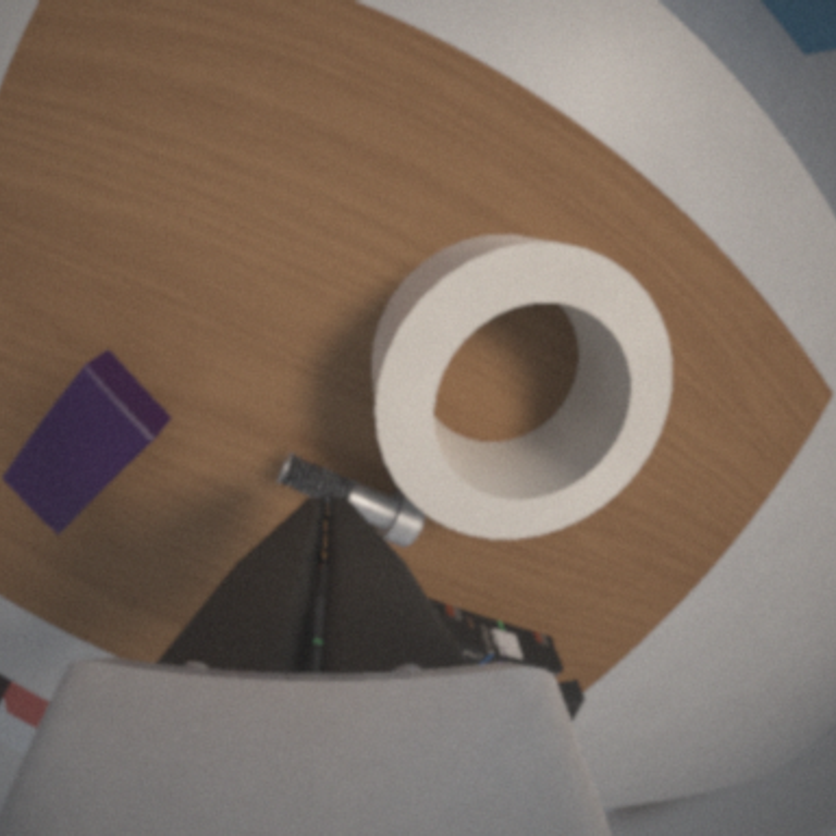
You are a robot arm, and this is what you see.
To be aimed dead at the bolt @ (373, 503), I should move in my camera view down.
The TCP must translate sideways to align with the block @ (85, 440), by 11.2 centimeters left.
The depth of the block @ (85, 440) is 18.6 centimeters.
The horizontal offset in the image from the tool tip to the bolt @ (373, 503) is 1.7 centimeters right.
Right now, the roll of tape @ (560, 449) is 10.5 centimeters from the gripper tips.
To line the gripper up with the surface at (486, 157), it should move 6.2 centimeters right and 11.6 centimeters up.
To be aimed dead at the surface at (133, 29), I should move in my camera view up.
